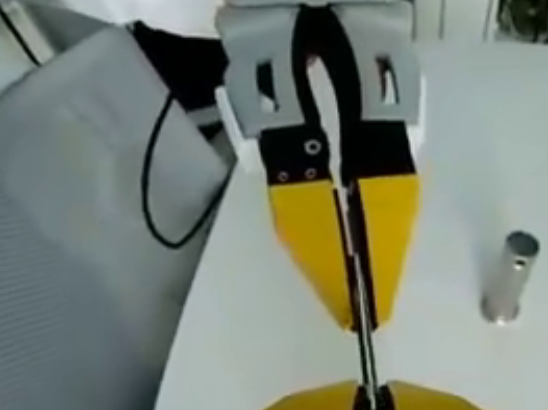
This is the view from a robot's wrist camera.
Depth to the pin located at <365, 304>, please. (in m) Answer in a sentence. From where the picture was taken, the pin located at <365, 304> is about 0.13 m away.
the depth at pixel <480, 21> (m)? Answer in a sentence. Pixel <480, 21> sits 1.75 m from the camera.
Find the distance between pixel <101, 269> and the camera. (in m) Answer in a sentence. Pixel <101, 269> has a depth from the camera of 0.30 m.
For this image, determine the depth of pixel <265, 250>. (in m) Answer in a sentence. The estimated depth of pixel <265, 250> from the camera is 0.32 m.
How far does pixel <94, 127> lie from the point of view of this shot (m)? Answer in a sentence. By my estimate, pixel <94, 127> is 0.30 m from the camera.
what's the real distance the pin located at <365, 304> to pixel <94, 127>
(in m) Answer in a sentence. The actual distance between the pin located at <365, 304> and pixel <94, 127> is close to 0.25 m.
I'm trying to figure out how much farther back pixel <538, 84> is than pixel <115, 334>. Any idea (m)? Answer in a sentence. The extra depth of pixel <538, 84> over pixel <115, 334> is 0.13 m.
What distance is pixel <94, 354> from the camera at (m)? Answer in a sentence. The scene depth at pixel <94, 354> is 0.28 m.
